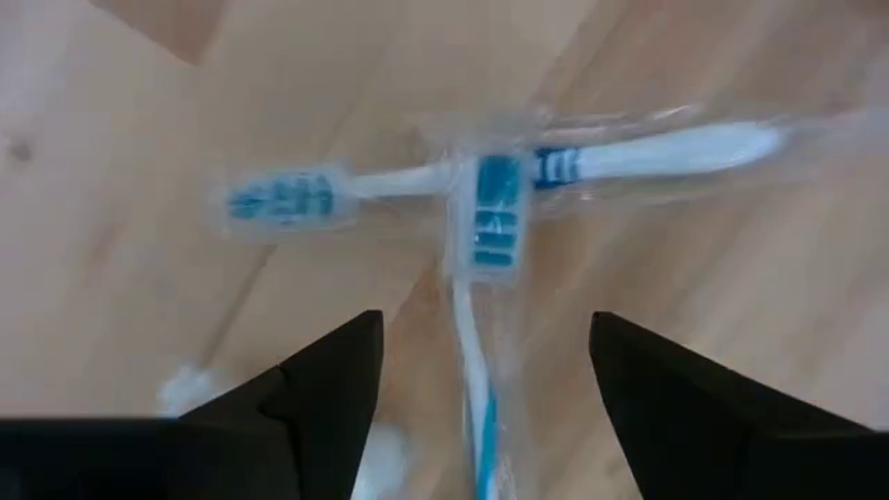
The blue-white brushes at (478,228) lies roughly 1.1 inches from the fingertips.
